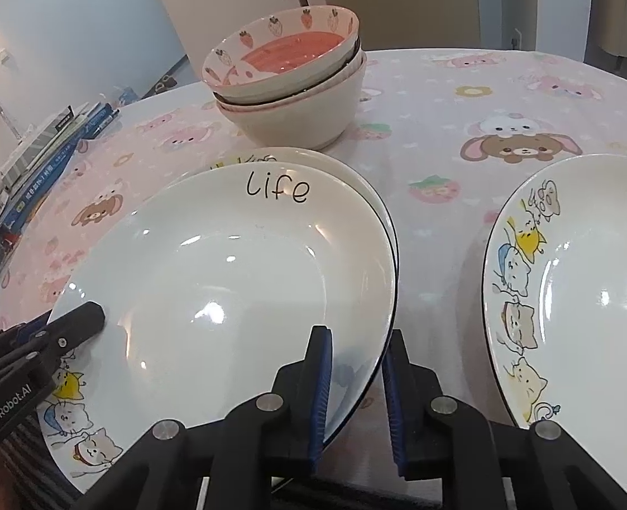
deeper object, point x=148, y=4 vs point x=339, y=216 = point x=148, y=4
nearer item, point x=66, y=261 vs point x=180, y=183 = point x=180, y=183
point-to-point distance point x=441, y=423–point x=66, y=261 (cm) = 36.6
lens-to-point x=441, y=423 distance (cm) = 6.8
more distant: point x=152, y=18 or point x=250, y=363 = point x=152, y=18
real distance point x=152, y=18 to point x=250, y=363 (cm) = 377.5
